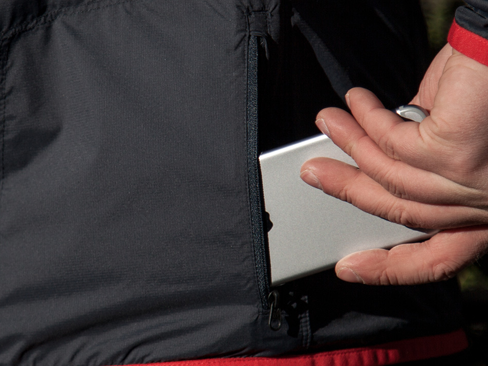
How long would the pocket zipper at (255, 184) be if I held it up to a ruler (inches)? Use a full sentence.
The overall length of the pocket zipper at (255, 184) works out to 6.5 in.
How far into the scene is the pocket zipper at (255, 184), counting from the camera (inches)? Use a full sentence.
Along the camera's viewing axis, the pocket zipper at (255, 184) is 21.9 in out.
